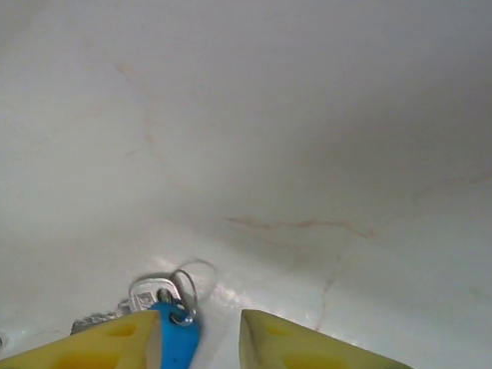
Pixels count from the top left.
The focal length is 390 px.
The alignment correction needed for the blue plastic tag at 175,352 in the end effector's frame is 0.009m left and 0.039m down.
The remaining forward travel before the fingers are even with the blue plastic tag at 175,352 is 0.027m.
